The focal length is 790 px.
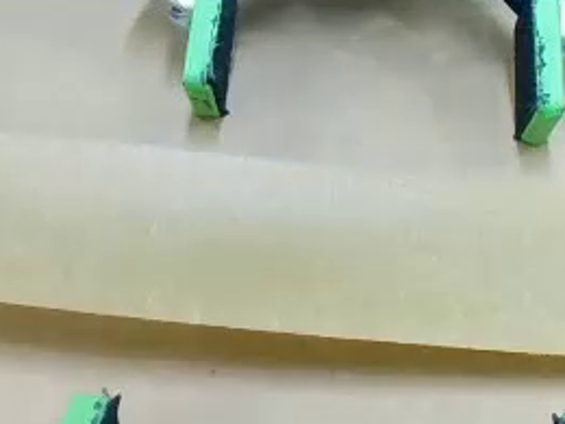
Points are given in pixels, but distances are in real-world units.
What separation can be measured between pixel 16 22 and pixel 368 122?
0.120 m

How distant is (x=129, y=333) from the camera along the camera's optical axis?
16.8cm

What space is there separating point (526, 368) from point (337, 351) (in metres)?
0.040

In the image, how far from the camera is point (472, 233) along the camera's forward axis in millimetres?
174

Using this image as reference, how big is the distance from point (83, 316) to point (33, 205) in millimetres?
30

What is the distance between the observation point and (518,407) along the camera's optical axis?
0.149 meters

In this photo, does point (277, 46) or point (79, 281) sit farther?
point (277, 46)

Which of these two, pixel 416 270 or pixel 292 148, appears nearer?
pixel 416 270

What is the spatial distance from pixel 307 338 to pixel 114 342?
4.3cm

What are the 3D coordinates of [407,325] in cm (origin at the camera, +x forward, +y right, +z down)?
(15.7, 2.5, 2.3)

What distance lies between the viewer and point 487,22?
0.807 feet

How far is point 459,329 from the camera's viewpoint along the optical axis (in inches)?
6.14

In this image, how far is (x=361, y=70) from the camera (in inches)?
9.02

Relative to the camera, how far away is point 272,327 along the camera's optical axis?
0.157m

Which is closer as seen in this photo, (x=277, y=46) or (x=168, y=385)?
(x=168, y=385)

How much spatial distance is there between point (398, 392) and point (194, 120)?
0.323 feet

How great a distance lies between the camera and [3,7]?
248mm

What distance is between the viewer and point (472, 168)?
203mm

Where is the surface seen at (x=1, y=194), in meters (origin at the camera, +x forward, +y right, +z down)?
(0.181, -0.067, -0.004)

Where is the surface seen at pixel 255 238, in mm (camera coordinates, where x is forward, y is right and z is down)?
(174, -6, 6)

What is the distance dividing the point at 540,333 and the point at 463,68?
101 mm
